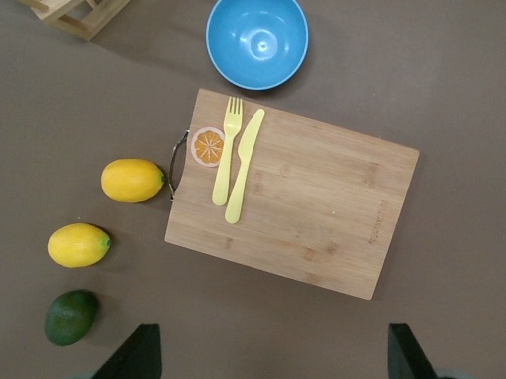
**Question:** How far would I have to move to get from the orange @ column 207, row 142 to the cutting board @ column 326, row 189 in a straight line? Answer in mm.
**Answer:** about 187mm

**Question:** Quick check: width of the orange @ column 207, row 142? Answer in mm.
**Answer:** about 49mm

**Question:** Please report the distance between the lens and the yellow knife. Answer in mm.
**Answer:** about 558mm

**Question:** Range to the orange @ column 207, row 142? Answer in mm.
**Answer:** about 561mm

